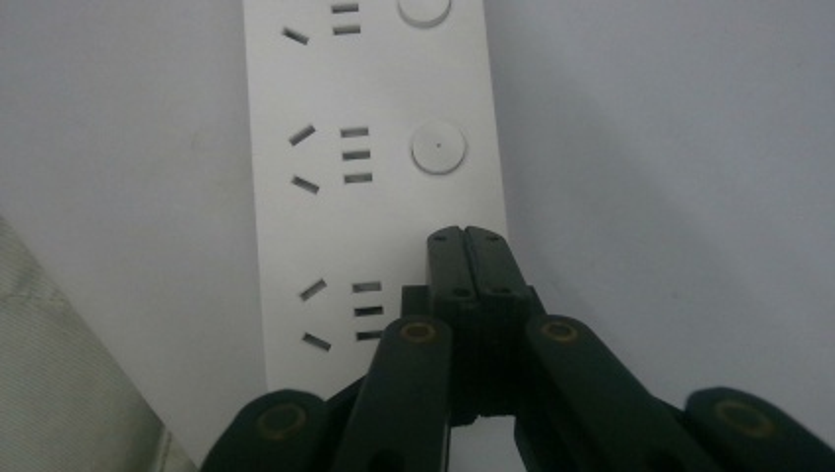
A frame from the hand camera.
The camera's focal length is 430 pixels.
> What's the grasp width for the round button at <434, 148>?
1.4 centimeters
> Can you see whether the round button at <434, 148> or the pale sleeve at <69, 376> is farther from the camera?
the pale sleeve
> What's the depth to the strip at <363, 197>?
11.4 centimeters
